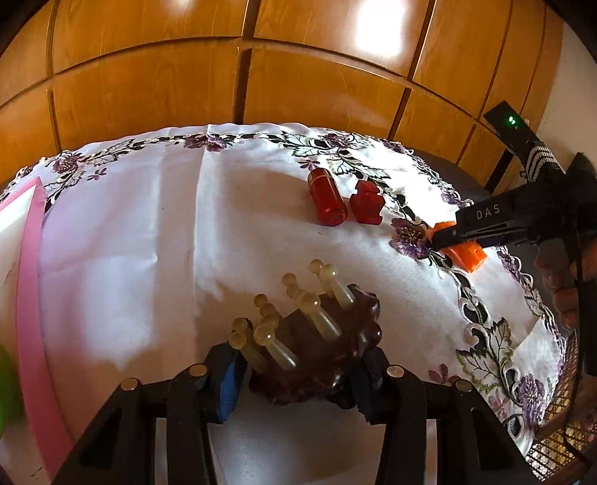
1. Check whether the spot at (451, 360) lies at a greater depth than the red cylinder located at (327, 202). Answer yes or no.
no
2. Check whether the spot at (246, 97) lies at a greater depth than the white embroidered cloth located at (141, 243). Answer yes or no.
yes
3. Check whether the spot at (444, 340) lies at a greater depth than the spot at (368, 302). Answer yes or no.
yes
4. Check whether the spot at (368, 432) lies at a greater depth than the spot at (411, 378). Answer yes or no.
yes
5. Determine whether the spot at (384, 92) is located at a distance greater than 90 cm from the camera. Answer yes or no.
no
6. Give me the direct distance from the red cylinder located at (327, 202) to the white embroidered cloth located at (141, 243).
Around 15.1 cm.
